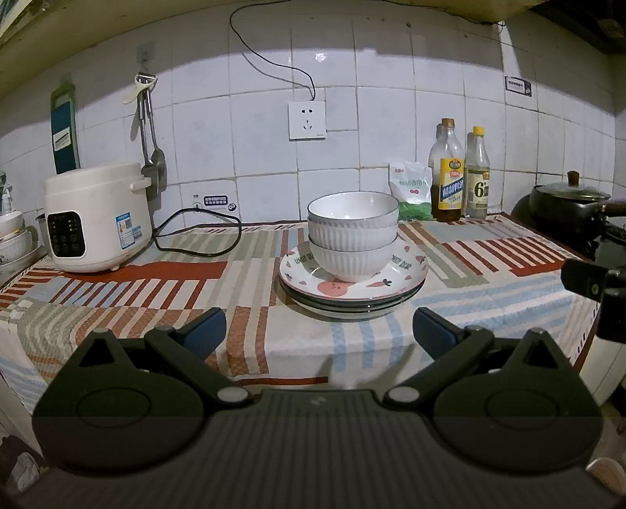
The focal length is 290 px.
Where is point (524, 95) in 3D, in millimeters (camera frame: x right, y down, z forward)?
(645, -451, 641)

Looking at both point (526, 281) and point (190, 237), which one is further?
point (190, 237)

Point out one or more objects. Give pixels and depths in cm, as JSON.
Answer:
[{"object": "white rice cooker", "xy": [96, 223], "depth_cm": 43.2}, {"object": "green-and-white packet", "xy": [411, 192], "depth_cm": 69.3}]

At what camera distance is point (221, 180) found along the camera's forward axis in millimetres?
688

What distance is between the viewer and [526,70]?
2.007ft

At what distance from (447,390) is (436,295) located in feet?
1.156

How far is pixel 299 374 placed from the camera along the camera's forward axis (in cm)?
31.8

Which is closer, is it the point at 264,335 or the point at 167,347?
the point at 167,347

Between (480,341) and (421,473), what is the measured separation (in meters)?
0.065

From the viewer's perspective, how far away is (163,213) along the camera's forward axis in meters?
0.702

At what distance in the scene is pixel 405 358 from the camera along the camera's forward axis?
0.322 m

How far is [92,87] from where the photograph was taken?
550 millimetres

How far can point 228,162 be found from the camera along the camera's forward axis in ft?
2.210

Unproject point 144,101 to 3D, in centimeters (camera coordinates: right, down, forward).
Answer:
(-43.3, -35.4, 58.5)

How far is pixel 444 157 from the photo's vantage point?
0.647 m

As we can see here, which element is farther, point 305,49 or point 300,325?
point 305,49

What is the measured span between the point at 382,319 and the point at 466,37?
0.782 metres

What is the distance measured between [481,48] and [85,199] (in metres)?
1.027
